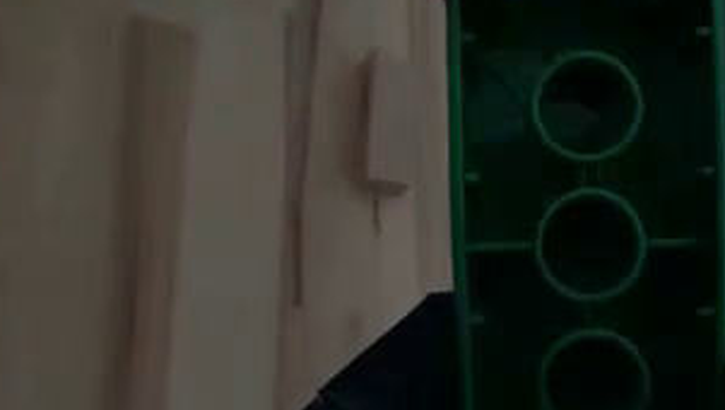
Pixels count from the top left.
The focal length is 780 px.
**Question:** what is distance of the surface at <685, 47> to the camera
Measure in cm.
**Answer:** 8.8 cm

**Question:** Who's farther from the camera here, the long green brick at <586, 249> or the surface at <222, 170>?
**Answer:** The surface at <222, 170>

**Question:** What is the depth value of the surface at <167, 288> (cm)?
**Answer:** 32.7 cm

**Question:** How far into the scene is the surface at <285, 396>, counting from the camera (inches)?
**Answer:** 13.0 in

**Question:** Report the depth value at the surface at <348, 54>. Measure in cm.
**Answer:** 41.8 cm

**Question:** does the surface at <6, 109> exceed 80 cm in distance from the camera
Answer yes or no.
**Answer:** No

